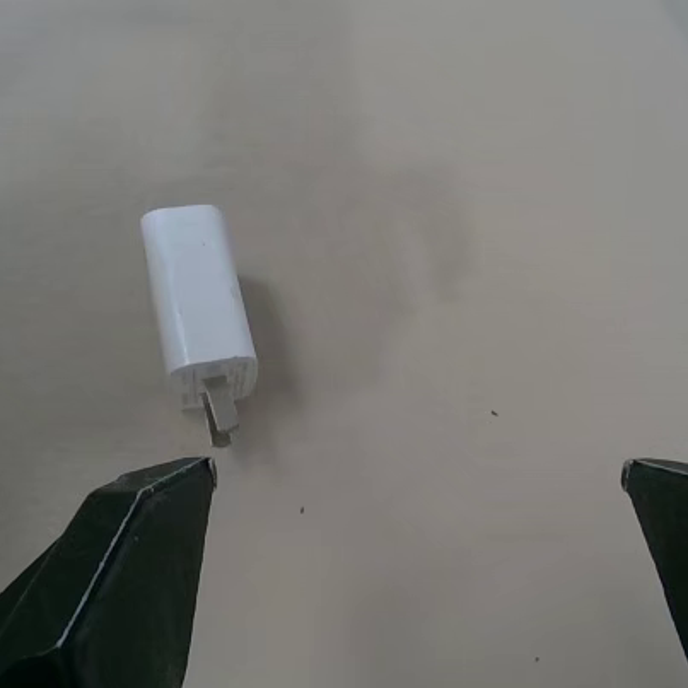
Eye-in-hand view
**Question:** What's the grasp width for the white charger?
**Answer:** 0.9 inches

**Question:** How far away from the viewer does the white charger sit?
**Answer:** 6.7 inches

**Question:** Estimate the physical length of the white charger from the picture.
**Answer:** 2.6 inches

